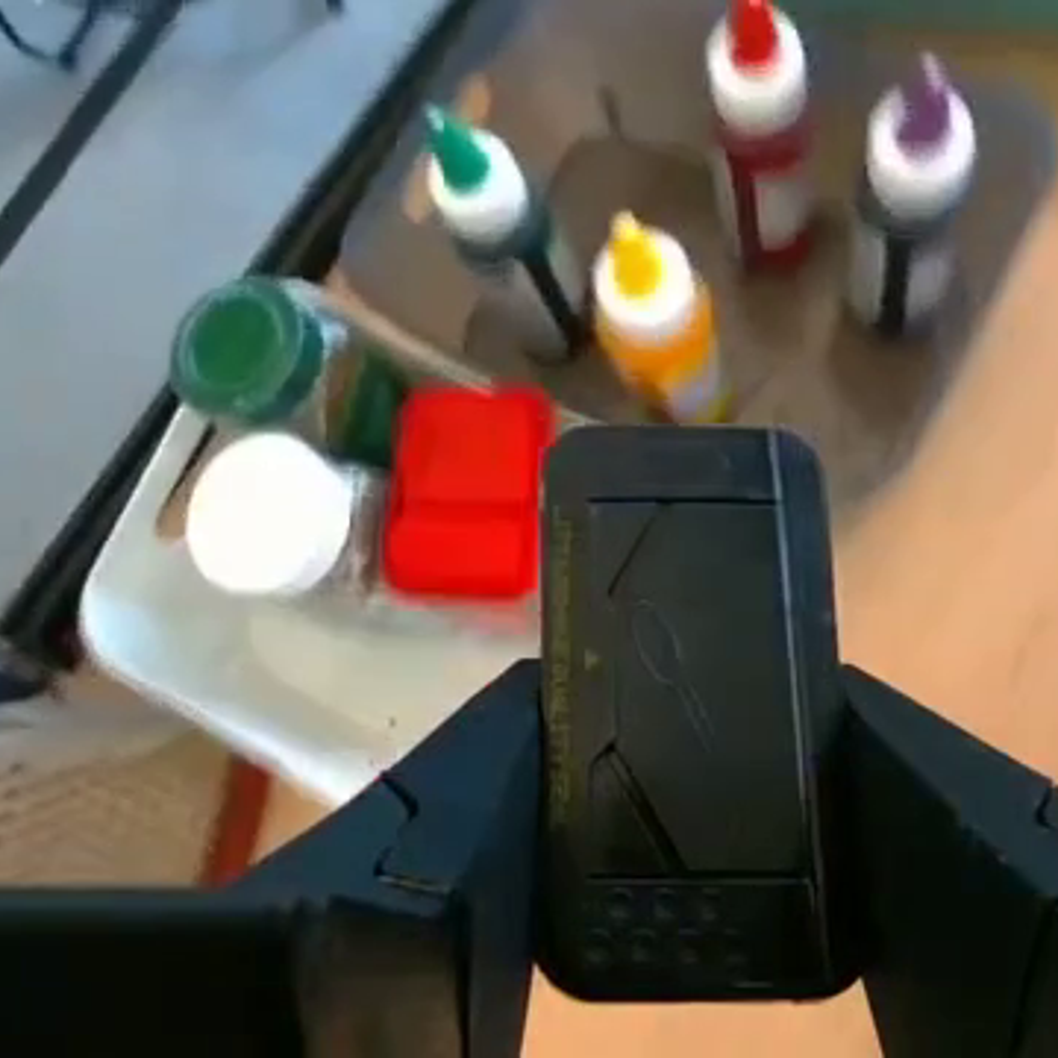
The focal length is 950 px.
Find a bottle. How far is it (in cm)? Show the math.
Location: (756, 57)
Edge pixels: (718, 138), (808, 131)
Span in the image = √((808 − 718)² + (138 − 131)²) = 90 px
True span ≈ 2.7 cm
Distance = focal length × true span ÷ span in the image = 950 × 2.7 ÷ 90 = 28.5 cm
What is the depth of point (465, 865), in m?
0.062
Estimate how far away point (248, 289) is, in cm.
28.1
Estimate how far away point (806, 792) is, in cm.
8.7
